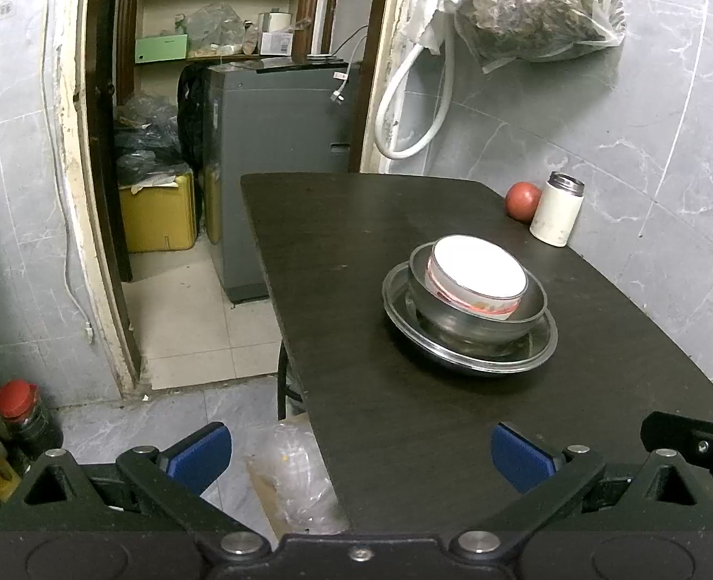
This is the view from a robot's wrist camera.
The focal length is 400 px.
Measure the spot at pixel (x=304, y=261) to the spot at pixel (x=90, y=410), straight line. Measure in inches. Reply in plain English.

Taking depth into account, the spot at pixel (x=304, y=261) and the spot at pixel (x=90, y=410) are 41.8 inches apart.

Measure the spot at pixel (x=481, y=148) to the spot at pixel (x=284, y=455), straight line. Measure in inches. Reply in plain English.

Taking depth into account, the spot at pixel (x=481, y=148) and the spot at pixel (x=284, y=455) are 28.3 inches apart.

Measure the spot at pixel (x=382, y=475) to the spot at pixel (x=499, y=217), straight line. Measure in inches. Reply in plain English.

Taking depth into account, the spot at pixel (x=382, y=475) and the spot at pixel (x=499, y=217) are 20.5 inches apart.

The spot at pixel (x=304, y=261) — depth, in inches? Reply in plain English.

The spot at pixel (x=304, y=261) has a depth from the camera of 17.3 inches.

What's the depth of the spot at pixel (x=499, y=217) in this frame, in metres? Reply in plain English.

The depth of the spot at pixel (x=499, y=217) is 0.643 metres.

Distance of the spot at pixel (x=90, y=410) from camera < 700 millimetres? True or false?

false

